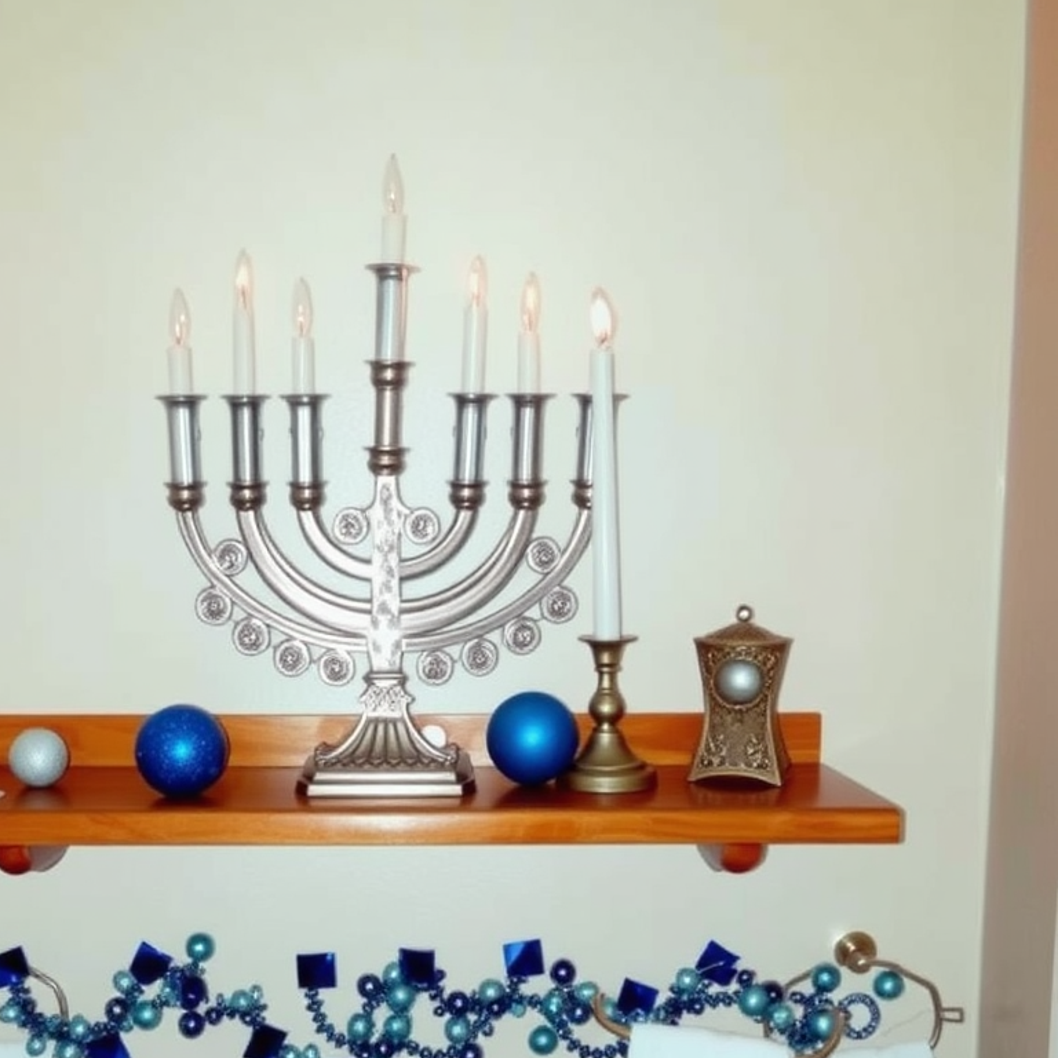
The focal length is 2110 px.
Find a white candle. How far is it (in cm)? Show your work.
Location: (606, 473)
Opposite edges: (598, 288), (610, 637)
Size in the image = sqrt((610 - 598)**2 + (637 - 288)**2) = 349 px
True size ~ 23.0 cm
Distance = focal length * true size / size in the image = 2110 * 23.0 / 349 = 139.1 cm
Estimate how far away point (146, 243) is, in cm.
147.5
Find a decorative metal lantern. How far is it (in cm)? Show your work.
Location: (741, 703)
Opposite edges: (739, 779), (743, 605)
Size in the image = sqrt((743 - 739)**2 + (779 - 605)**2) = 174 px
True size ~ 11.7 cm
Distance = focal length * true size / size in the image = 2110 * 11.7 / 174 = 141.9 cm
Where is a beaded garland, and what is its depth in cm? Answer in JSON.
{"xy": [442, 1000], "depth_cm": 153.1}
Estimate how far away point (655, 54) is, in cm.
144.8
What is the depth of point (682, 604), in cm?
150.4
